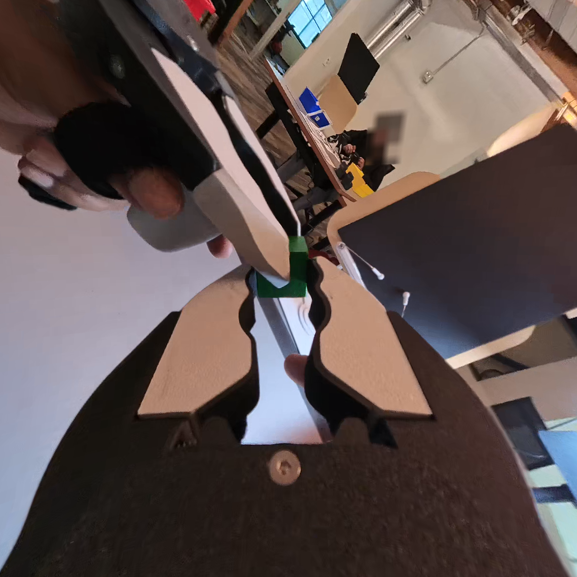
- range to the point at 245,402: 7.4 centimetres
- dist the point at 81,112 to the point at 424,156: 499.1 centimetres
- z offset the point at 296,361 from the point at 81,112: 6.2 centimetres
- depth margin the point at 304,228 over the point at 550,244: 179.3 centimetres
